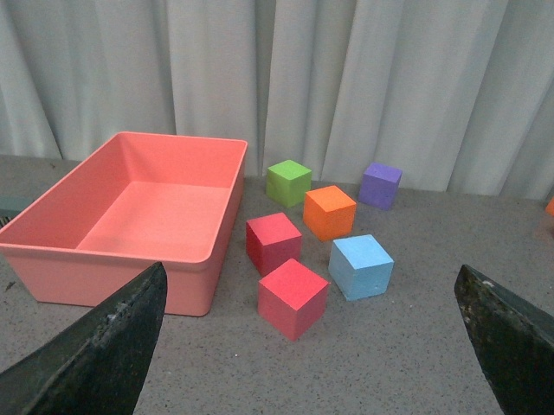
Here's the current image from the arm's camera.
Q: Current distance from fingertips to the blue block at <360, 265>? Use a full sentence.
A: From the end effector fingertips to the blue block at <360, 265> it is 34.5 cm.
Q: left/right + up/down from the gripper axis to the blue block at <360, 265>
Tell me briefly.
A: Shift 9.5 cm to the right and 20.6 cm down.
